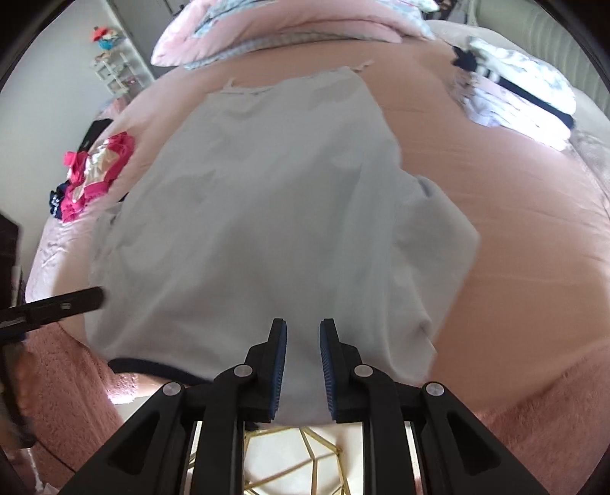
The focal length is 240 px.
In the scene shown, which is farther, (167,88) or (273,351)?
(167,88)

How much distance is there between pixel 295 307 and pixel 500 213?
0.217 m

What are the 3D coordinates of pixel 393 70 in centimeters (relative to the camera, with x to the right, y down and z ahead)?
(17.8, -38.5, 32.4)

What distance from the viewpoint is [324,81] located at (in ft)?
0.956

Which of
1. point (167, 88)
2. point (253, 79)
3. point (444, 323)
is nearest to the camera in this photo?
point (444, 323)

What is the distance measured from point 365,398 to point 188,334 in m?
0.137

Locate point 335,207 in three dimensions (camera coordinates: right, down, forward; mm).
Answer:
(23, -42, 171)

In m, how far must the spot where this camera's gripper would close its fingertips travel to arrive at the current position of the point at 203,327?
0.078

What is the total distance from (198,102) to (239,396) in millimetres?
593

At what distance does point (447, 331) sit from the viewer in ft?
0.484

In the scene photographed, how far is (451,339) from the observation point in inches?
5.68

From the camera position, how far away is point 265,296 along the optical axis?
15.7 cm

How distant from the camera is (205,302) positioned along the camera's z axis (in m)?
0.159

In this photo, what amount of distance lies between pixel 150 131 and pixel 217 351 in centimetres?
57.7

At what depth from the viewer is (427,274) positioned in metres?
0.132

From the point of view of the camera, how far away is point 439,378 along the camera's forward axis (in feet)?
0.445

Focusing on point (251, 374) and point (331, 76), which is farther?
point (331, 76)

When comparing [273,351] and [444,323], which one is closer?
[273,351]

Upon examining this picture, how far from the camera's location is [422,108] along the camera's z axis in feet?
0.840

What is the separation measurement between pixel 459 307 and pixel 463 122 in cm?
26.9

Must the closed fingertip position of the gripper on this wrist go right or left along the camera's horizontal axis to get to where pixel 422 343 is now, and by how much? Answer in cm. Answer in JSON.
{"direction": "right", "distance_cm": 6.9}

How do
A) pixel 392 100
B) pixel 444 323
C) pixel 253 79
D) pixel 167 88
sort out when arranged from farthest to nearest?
1. pixel 167 88
2. pixel 253 79
3. pixel 392 100
4. pixel 444 323

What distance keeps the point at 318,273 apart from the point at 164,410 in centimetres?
12.1

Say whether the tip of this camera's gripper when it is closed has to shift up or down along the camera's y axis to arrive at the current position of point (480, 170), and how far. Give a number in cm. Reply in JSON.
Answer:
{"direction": "up", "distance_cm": 14.2}

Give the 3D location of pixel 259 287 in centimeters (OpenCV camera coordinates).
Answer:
(-3.0, 1.6, 15.9)

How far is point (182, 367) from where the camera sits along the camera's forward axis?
0.481ft

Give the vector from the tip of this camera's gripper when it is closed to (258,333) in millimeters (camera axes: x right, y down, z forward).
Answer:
(-31, 9, 20)
